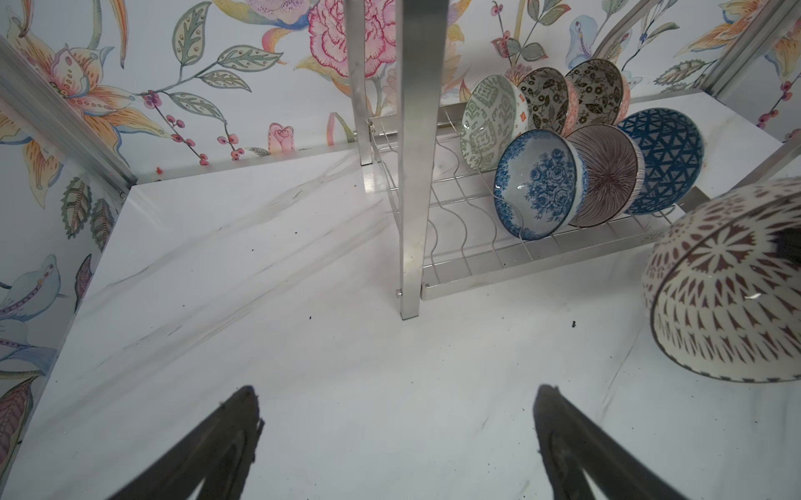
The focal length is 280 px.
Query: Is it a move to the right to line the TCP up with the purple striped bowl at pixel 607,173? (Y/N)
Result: Y.
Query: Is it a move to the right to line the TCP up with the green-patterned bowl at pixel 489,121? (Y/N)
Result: Y.
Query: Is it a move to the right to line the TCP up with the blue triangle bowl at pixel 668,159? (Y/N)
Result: Y.
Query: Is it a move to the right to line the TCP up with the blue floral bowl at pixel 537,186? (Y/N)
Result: Y.
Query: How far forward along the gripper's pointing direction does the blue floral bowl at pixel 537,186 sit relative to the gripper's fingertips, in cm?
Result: The blue floral bowl at pixel 537,186 is 29.4 cm ahead.
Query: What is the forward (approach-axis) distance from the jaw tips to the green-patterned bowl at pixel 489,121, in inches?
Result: About 15.0 in, forward only.
